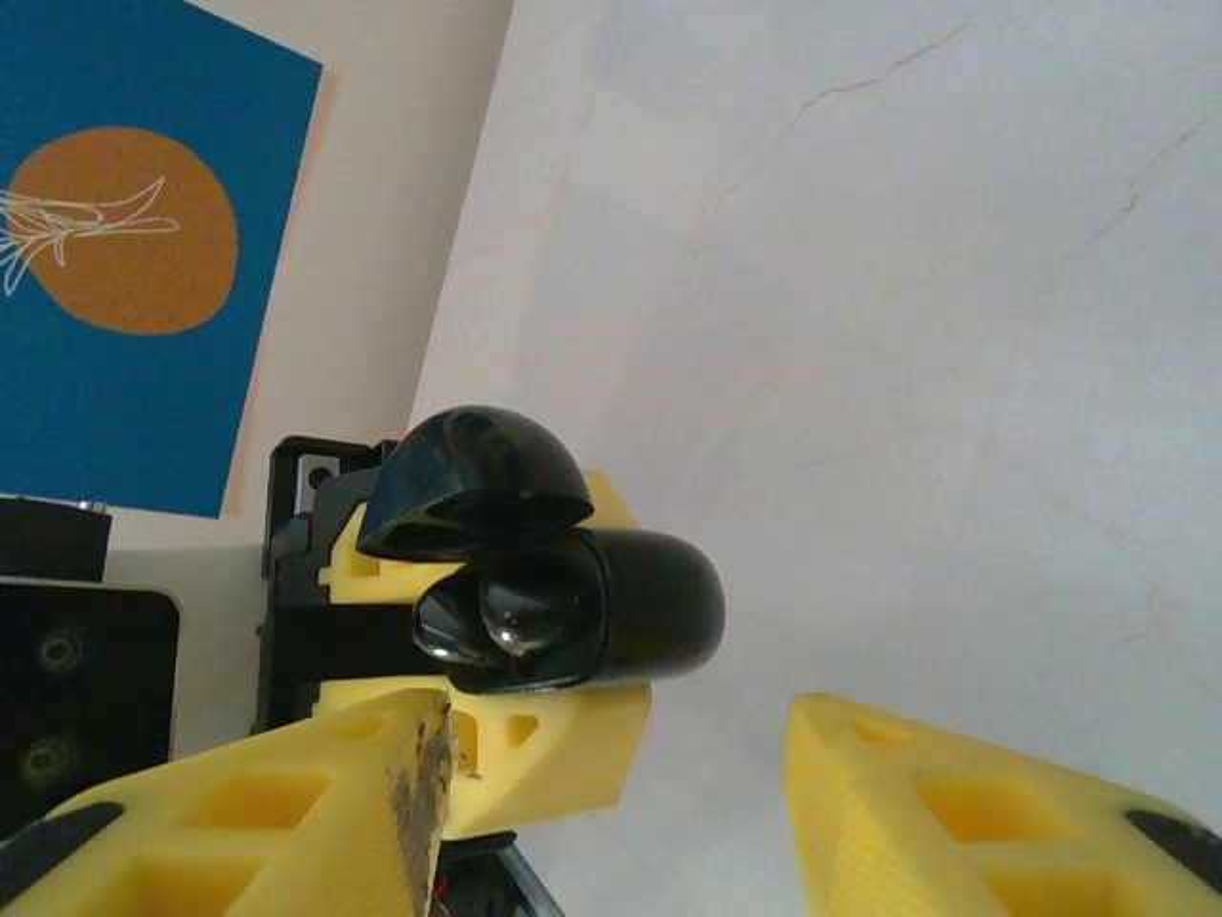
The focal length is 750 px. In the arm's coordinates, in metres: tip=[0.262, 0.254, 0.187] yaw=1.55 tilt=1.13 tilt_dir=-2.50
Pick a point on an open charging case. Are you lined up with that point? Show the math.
Open charging case: pixel (621, 608)
Going straight down, the gripper lands at: (1154, 721)
Offset right in the picture ≈ 0.009 m, ignoring height (the point only appears left of the landing spot because of the viewpoint)
Offset up in the picture ≈ 0.013 m
Picture right, in the arm's axes = (cos(yaw), sin(yaw)) = (cos(1.55), sin(1.55)) = (0.021, 1.000)
Picture up, in the arm's axes = (-sin(yaw), cos(yaw)) = (-1.000, 0.021)
Move = offset right * picture right + offset up * picture up = 0.009 * (0.021, 1.000) + 0.013 * (-1.000, 0.021) = (-0.013, 0.009) m
Goal = tip + move = (0.262, 0.254) + (-0.013, 0.009) = (0.249, 0.263) m
Length of the move = sqrt((-0.013)^2 + 0.009^2) = 0.016 m
Lined up (within 0.02 m)? 0.016 < 0.02, so yes
